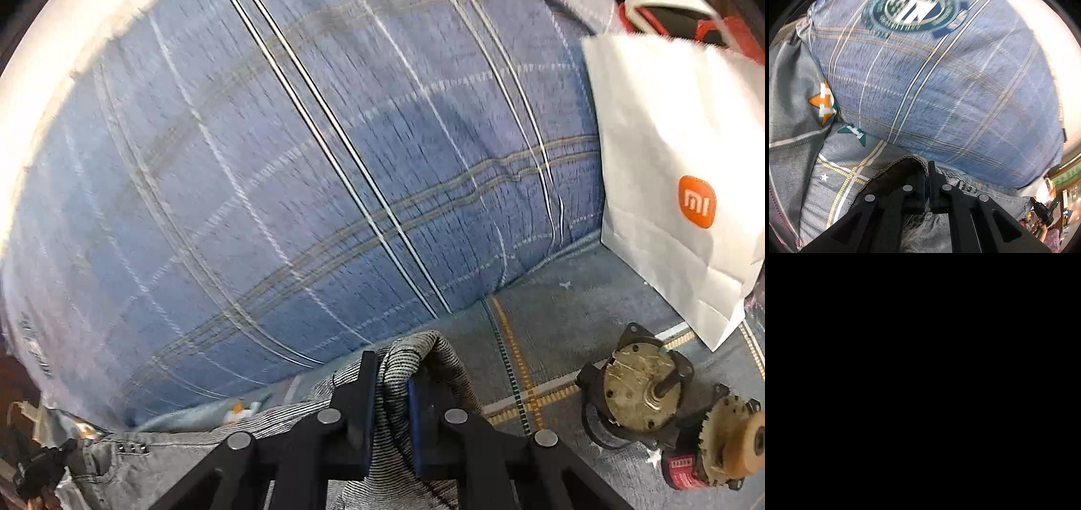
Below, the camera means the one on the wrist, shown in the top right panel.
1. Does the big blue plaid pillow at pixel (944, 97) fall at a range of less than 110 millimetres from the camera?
No.
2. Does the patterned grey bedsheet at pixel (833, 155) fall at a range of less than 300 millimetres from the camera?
Yes.
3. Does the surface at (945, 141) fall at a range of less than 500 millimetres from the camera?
Yes.
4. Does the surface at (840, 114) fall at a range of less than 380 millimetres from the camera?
Yes.
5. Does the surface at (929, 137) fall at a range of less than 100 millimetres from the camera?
No.
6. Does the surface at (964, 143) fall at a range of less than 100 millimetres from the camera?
No.
